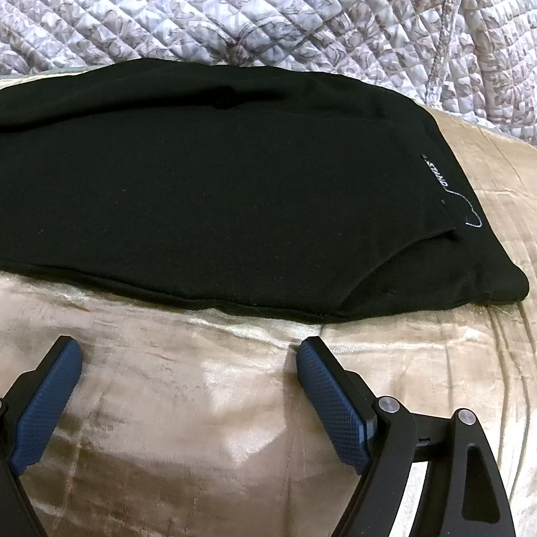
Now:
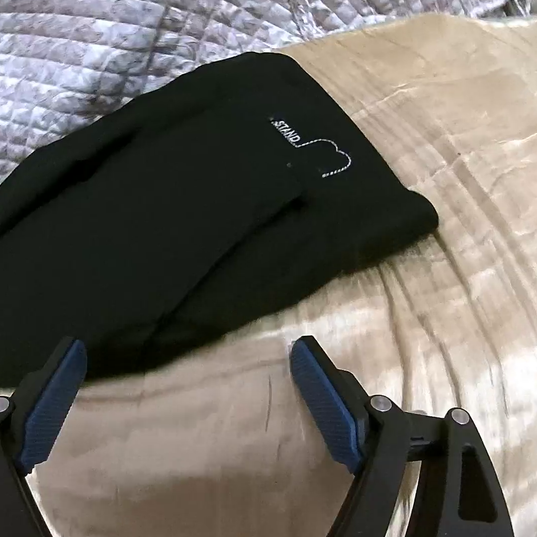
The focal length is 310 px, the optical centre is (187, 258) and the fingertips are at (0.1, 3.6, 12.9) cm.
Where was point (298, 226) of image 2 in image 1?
[455, 251]
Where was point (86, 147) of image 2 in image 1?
[237, 82]
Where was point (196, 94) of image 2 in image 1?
[358, 99]
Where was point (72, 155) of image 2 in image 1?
[221, 80]
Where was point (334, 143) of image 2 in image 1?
[469, 203]
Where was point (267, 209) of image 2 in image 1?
[435, 228]
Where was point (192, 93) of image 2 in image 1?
[356, 97]
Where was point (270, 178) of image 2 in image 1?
[431, 203]
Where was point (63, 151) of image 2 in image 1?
[202, 72]
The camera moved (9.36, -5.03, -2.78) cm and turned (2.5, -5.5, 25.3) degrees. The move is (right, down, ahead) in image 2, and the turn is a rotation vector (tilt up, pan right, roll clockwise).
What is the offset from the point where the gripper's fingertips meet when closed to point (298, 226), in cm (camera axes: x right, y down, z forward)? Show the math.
Match in image 1: (455, 251)
Lens distortion: too large to triangulate
Estimated depth ≈ 13.9 cm
Right of the camera ≈ 5.3 cm
Down from the camera ≈ -1.5 cm
Offset = (right, down, depth) - fingertips = (5.3, -1.5, 13.9) - (0.1, 3.6, 12.9) = (5.2, -5.1, 1.0) cm
Is that point where the fingertips would close? no
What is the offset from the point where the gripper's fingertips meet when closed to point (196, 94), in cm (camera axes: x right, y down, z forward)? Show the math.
Match in image 1: (358, 99)
Lens distortion: too large to triangulate
Estimated depth ≈ 24.9 cm
Right of the camera ≈ 0.8 cm
Down from the camera ≈ -14.7 cm
Offset = (right, down, depth) - fingertips = (0.8, -14.7, 24.9) - (0.1, 3.6, 12.9) = (0.7, -18.3, 12.0) cm
Is that point where the fingertips would close? no
